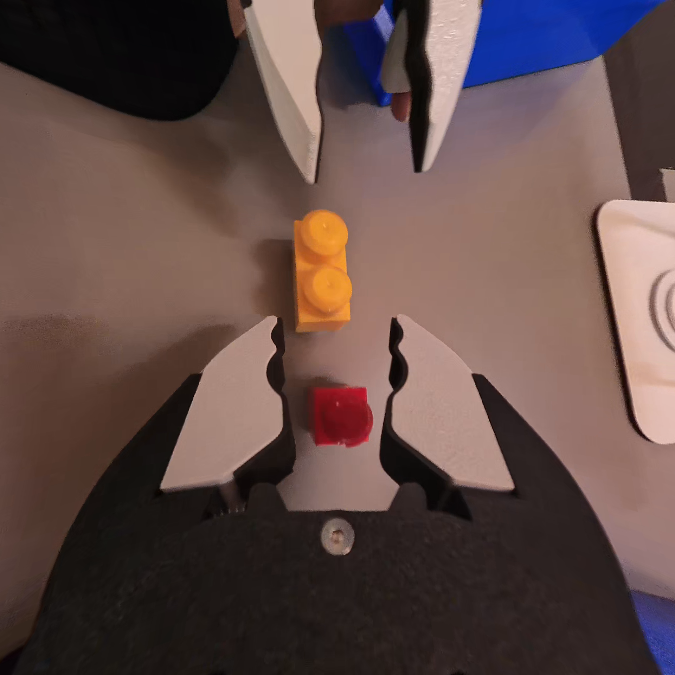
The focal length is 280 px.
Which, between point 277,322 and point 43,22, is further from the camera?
point 43,22

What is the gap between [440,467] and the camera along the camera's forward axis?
6.5cm

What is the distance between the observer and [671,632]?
0.587 feet

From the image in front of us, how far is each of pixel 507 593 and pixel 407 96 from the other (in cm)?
19.6

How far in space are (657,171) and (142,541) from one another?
0.491m

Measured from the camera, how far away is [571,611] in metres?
0.041

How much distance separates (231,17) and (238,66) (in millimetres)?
26

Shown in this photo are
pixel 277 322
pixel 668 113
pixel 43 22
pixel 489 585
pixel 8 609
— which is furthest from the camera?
pixel 668 113

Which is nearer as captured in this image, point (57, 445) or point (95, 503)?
point (95, 503)

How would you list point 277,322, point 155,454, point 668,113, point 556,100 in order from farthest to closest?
point 668,113
point 556,100
point 277,322
point 155,454

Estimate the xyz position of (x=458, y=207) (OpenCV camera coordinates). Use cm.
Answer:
(10.4, -11.2, 24.3)

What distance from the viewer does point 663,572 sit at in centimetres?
23.5

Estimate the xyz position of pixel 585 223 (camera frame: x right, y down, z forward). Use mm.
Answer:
(234, -108, 267)

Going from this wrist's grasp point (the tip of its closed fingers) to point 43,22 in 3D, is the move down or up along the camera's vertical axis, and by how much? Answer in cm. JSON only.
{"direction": "up", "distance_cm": 18.8}

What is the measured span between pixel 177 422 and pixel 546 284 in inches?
11.58

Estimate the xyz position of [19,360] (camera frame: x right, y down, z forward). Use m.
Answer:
(-0.188, 0.013, 0.168)

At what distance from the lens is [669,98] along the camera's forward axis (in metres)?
0.315

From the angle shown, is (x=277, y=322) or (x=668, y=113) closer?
(x=277, y=322)

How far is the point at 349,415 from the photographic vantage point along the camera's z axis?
14.3 centimetres

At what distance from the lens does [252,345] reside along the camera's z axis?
105 millimetres

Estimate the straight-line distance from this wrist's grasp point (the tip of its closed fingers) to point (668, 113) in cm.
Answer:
46.6

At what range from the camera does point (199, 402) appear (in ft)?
0.266

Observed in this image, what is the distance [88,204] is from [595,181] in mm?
430

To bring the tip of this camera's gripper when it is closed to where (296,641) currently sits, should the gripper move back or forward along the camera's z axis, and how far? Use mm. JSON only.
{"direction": "back", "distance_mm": 105}

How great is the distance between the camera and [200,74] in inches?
7.80

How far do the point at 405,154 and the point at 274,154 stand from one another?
0.357 feet

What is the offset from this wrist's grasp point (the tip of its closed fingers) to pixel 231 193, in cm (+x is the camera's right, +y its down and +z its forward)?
(-7.7, -9.6, 6.2)
